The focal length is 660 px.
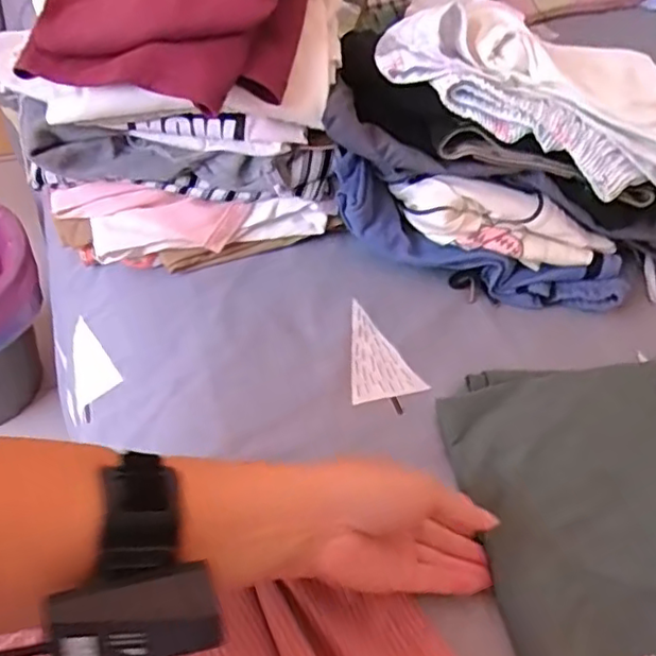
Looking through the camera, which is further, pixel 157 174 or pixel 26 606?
pixel 157 174

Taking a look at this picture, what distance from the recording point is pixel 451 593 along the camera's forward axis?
0.399 meters

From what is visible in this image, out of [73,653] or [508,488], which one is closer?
[73,653]

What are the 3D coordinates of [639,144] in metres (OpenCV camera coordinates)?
(0.231, -0.136, 0.510)

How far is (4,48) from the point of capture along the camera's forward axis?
0.527 m

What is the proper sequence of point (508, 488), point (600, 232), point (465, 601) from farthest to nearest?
1. point (600, 232)
2. point (508, 488)
3. point (465, 601)

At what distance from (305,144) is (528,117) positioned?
169mm

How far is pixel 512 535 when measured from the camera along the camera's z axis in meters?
0.422

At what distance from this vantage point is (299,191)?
0.555m

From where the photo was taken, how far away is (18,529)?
272 millimetres

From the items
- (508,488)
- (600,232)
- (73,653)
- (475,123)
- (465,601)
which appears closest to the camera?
(73,653)

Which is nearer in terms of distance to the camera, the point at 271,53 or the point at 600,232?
the point at 271,53

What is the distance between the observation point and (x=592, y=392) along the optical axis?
500mm

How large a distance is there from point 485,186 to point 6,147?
41.85 inches

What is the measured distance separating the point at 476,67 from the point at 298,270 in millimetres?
206

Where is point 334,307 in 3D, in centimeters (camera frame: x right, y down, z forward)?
(0.5, -1.7, 54.5)

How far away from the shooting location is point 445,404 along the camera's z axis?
49.1cm

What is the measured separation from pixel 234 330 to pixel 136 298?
96mm

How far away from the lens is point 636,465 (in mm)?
467

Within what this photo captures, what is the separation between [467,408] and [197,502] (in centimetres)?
24.5

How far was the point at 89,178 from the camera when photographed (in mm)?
529

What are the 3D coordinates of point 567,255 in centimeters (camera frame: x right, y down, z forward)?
(19.3, -5.9, 55.0)

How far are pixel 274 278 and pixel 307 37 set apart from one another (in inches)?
7.35
